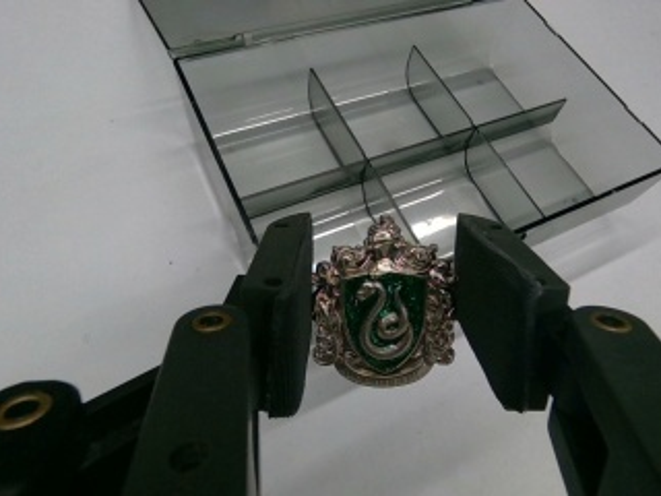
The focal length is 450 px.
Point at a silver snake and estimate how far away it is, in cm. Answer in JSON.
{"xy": [393, 325], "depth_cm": 9.3}
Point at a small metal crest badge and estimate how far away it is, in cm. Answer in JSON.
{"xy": [385, 280], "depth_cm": 9.2}
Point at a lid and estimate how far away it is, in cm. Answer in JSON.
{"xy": [203, 25], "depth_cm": 20.9}
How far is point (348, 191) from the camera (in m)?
0.205
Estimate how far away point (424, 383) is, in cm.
17.6
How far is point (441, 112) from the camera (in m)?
0.230
